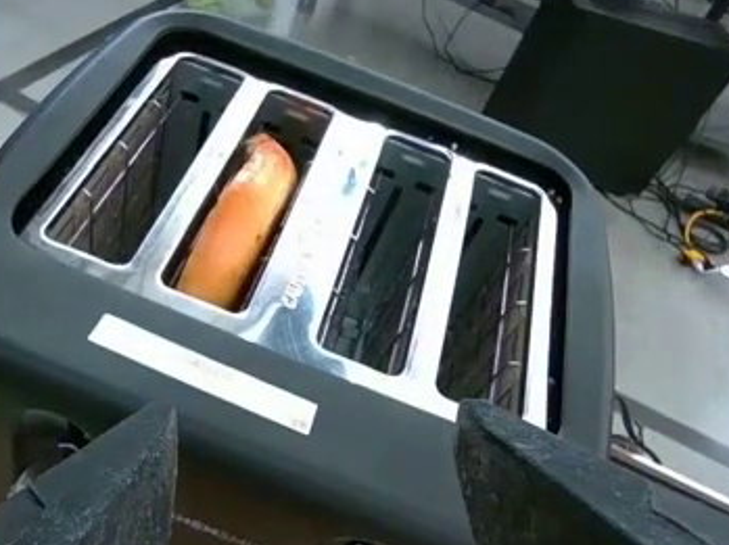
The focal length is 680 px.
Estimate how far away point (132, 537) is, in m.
0.081
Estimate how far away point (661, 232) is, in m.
2.271
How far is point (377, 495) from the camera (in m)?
0.196
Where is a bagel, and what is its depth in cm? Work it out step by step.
Location: (239, 214)
Opposite edges: (213, 208), (270, 235)
Size in pixels = √((270 - 213)² + (235 - 208)²) = 63 px
Real size ≈ 2.4 cm
Distance = focal length × real size / size in pixels = 680 × 2.4 / 63 = 25.9 cm
